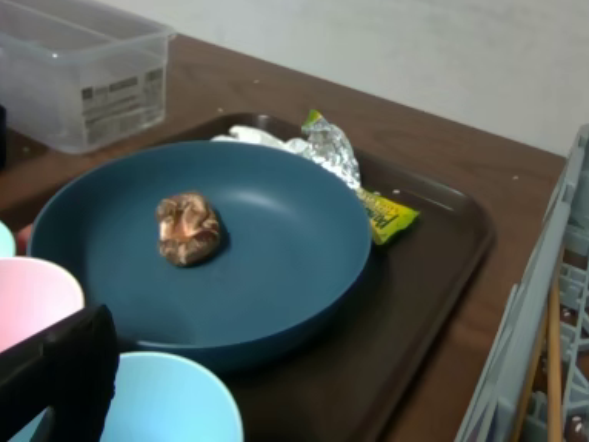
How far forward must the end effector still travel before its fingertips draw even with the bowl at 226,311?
About 6.8 inches.
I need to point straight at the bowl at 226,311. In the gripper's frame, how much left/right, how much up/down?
Left 3.6 inches; down 5.6 inches.
